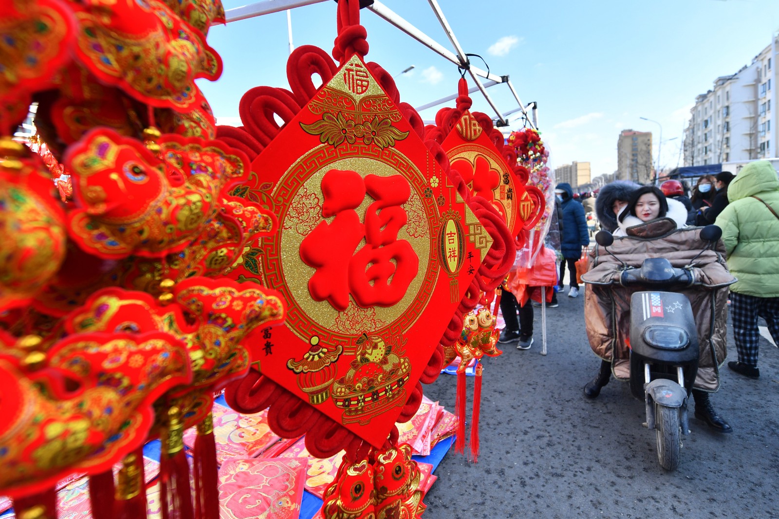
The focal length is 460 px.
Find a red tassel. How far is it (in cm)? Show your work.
Location: (206, 472)
Edges: (206, 416), (206, 518)
Size in pixels = 518 − 416 = 102 px
Real size ≈ 13.0 cm
Depth = focal length × real size / size in pixels = 460 × 13.0 / 102 = 58.6 cm
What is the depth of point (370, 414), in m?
0.762
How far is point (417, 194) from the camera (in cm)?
81.1
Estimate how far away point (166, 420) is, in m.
0.534
